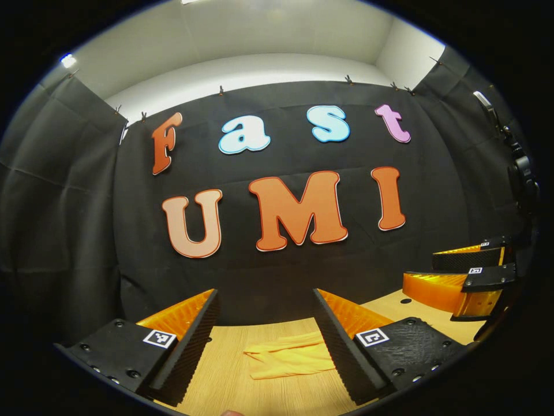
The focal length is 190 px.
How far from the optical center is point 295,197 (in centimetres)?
75.5

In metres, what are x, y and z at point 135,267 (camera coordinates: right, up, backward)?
(-0.725, -0.344, -0.699)

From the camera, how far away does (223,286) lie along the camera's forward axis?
0.709m

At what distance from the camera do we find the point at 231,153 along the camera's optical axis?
2.572ft

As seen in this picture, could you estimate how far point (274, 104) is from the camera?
83.3 centimetres

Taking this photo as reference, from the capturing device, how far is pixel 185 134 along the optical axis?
2.702ft

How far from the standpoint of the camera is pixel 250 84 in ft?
2.944

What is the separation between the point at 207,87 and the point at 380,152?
112.3 centimetres

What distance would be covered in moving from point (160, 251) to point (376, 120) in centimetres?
134.6

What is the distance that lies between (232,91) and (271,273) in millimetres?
1106

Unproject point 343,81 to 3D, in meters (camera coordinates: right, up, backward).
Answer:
(0.428, 0.888, -0.836)

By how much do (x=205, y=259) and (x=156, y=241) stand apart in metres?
0.278

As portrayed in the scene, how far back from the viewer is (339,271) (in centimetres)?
73.4

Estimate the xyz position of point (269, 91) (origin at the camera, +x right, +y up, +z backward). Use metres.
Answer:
(-0.026, 0.736, -0.839)

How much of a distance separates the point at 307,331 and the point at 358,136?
1.006m

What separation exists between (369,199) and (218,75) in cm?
127.8

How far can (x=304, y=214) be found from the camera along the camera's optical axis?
74.3 centimetres

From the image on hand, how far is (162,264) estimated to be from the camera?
2.386ft
